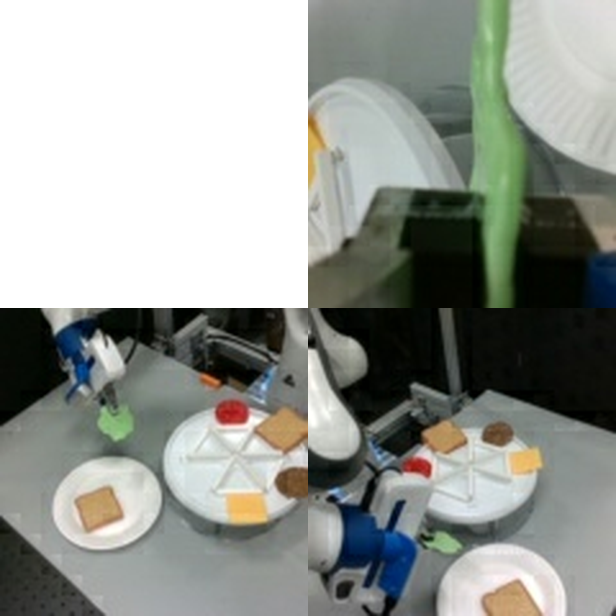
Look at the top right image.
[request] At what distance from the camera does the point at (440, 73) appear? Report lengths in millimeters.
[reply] 328mm
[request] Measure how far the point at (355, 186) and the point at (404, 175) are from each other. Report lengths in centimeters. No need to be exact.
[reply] 7cm
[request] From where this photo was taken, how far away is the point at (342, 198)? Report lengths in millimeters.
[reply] 281mm
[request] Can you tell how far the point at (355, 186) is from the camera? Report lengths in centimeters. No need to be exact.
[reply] 28cm
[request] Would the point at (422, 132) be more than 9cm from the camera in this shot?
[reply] yes
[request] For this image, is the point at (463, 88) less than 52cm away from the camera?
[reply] yes
